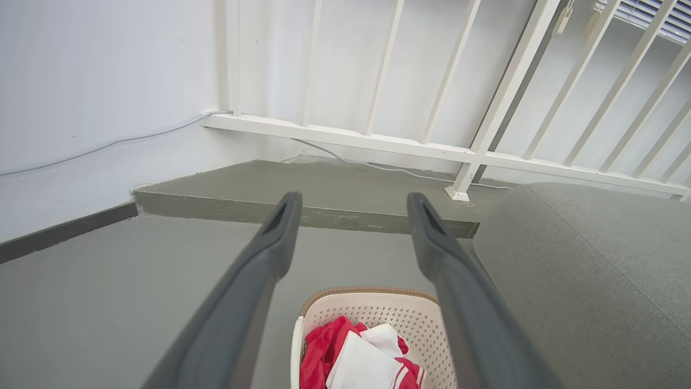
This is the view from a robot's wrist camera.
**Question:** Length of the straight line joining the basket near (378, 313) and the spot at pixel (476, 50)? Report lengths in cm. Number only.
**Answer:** 90.9

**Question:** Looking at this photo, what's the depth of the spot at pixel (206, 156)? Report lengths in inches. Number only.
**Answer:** 30.8

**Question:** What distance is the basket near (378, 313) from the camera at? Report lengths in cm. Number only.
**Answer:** 50.3

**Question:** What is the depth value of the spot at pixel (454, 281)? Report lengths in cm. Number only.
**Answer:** 6.7

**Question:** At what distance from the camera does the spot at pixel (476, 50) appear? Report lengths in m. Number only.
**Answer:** 0.898

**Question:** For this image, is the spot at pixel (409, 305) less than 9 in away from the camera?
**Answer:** No.

